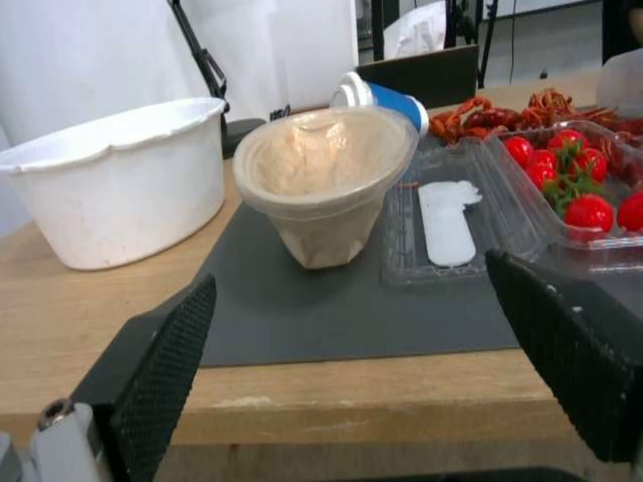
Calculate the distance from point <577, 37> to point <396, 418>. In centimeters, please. 327.9cm
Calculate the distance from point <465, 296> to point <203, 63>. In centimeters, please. 59.2cm
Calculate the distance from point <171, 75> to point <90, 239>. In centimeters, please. 57.1cm
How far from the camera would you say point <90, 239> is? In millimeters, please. 308mm
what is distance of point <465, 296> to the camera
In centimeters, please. 21.3cm
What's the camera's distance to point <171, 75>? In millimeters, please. 775mm
